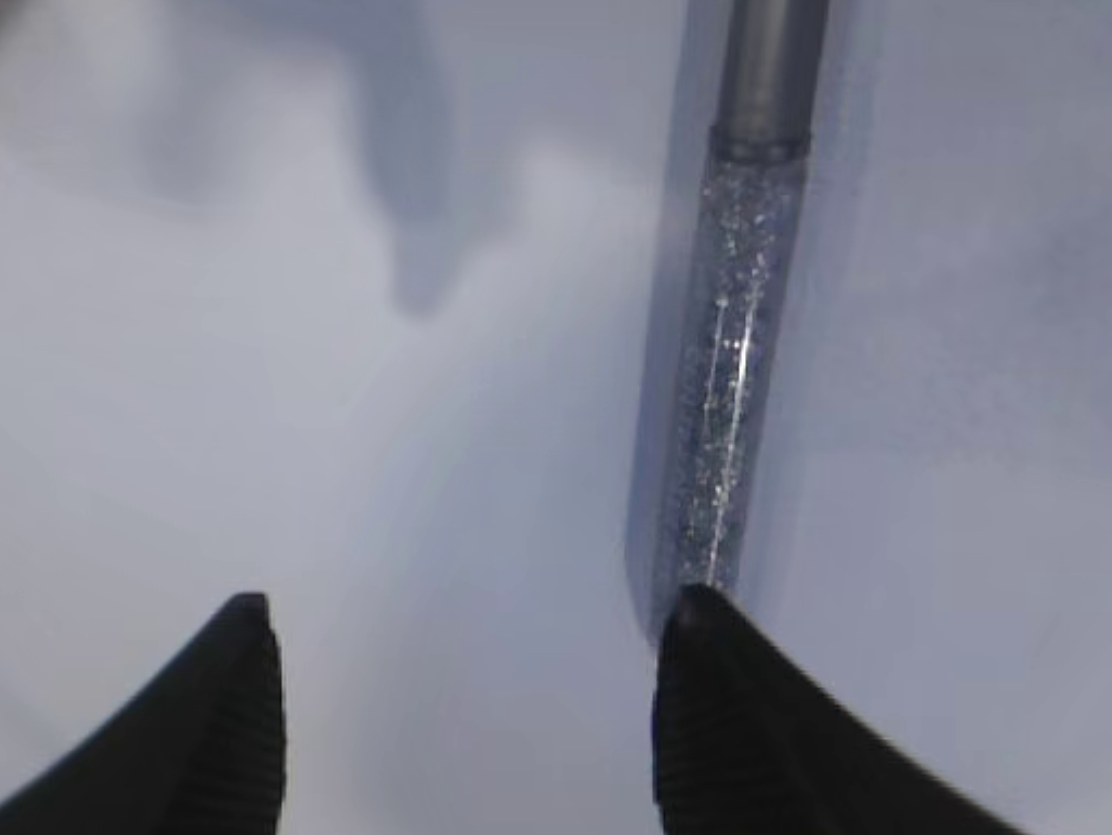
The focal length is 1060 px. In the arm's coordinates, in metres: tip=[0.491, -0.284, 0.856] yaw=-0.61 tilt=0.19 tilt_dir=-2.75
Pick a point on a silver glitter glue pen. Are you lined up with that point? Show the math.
Silver glitter glue pen: pixel (753, 194)
Going straight down, the gripper lands at: (497, 342)
Gap right in the picture ≈ 0.035 m
Gap up in the picture ≈ 0.032 m
Picture right, in the arm's axes = (cos(yaw), sin(yaw)) = (cos(-0.61), sin(-0.61)) = (0.820, -0.573)
Picture up, in the arm's axes = (-sin(yaw), cos(yaw)) = (0.573, 0.820)
Move = gap right * picture right + gap up * picture up = 0.035 * (0.820, -0.573) + 0.032 * (0.573, 0.820) = (0.047, 0.006) m
New position = tip + move = (0.491, -0.284) + (0.047, 0.006) = (0.538, -0.278) m
Length of the move = sqrt(0.047^2 + 0.006^2) = 0.047 m
Lined up (within 0.02 m)? 0.047 >= 0.02, so no
